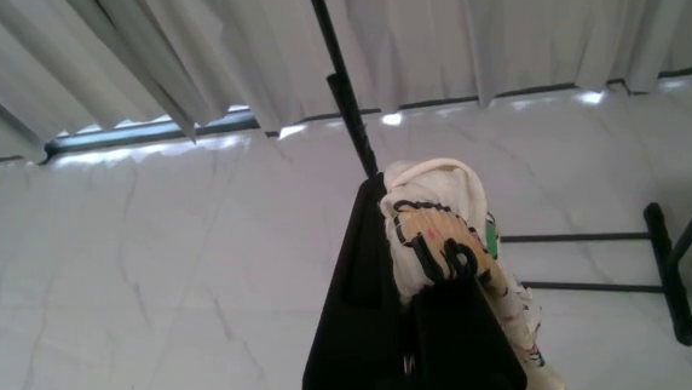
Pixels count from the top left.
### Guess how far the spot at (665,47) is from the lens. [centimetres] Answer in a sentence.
Judging by eye, the spot at (665,47) is 125 centimeters from the camera.

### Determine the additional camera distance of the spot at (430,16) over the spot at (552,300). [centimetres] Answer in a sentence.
Measured from the camera, the spot at (430,16) sits behind the spot at (552,300) by 32 centimeters.

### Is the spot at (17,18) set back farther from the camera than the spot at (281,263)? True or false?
true

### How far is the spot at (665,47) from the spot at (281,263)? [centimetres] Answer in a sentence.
Between the spot at (665,47) and the spot at (281,263), the distance is 149 centimeters.

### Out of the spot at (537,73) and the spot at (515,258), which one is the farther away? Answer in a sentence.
Out of the spot at (537,73) and the spot at (515,258), the one further from the camera is the spot at (537,73).

